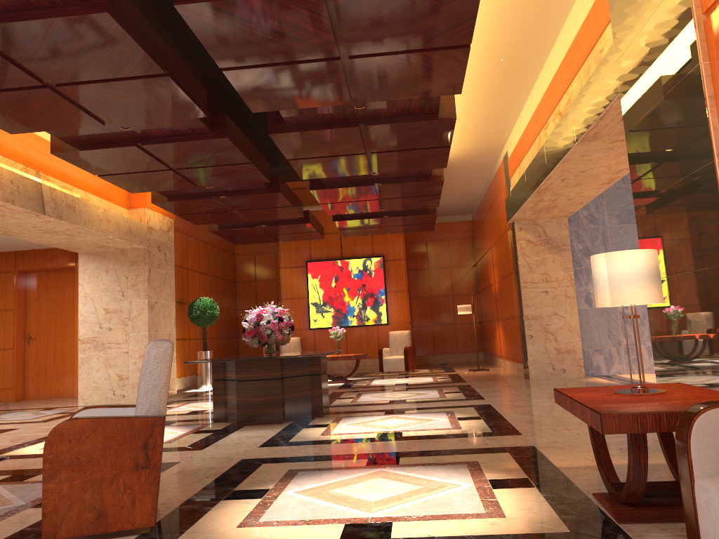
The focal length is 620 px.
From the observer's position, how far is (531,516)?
3.03 m

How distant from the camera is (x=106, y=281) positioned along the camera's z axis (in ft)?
37.3

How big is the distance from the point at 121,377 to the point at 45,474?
8.63 m

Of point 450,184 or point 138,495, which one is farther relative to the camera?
point 450,184

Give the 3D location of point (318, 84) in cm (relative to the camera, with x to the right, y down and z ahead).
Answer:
(-39, -151, 587)

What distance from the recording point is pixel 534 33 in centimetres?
704

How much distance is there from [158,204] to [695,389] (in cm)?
890

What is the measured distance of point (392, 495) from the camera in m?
3.58

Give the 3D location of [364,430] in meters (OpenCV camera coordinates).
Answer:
(0.05, 1.81, 6.06)

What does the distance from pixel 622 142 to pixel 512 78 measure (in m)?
2.25

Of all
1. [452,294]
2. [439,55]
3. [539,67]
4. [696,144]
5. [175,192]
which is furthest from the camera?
[452,294]

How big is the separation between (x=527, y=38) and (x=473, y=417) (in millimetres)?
4296

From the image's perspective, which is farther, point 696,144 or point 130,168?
point 130,168

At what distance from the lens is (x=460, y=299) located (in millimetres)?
17576

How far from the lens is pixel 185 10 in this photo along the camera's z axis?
14.5 feet

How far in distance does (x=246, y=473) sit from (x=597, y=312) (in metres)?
7.96

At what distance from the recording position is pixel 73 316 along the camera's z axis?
13.1 meters

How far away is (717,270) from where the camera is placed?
3636mm

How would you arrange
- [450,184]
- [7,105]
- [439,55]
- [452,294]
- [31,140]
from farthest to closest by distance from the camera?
[452,294] > [450,184] > [31,140] > [7,105] > [439,55]

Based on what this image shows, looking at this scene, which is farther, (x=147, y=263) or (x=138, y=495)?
(x=147, y=263)

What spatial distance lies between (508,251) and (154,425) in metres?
9.15

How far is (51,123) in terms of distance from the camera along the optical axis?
21.1 ft

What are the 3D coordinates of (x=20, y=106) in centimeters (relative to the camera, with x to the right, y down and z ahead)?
(-325, -132, 595)
